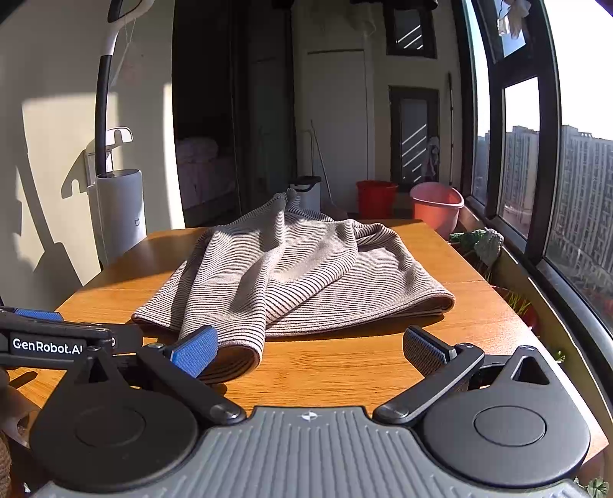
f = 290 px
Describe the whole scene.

A black and grey gripper labelled GenRobot.AI reaches over a wooden table with a rumpled striped cloth on it. Behind the table are red and pink containers and a pale wall, and large dark-framed windows on the right look out on tall buildings. Sunlight falls across the wall on the left.

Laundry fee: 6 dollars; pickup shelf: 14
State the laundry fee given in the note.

6 dollars

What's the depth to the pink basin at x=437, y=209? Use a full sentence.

The pink basin at x=437, y=209 has a depth from the camera of 182 centimeters.

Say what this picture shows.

A striped cloth lies loosely folded on a wooden table in front of a two-fingered gripper, with windows to the right.

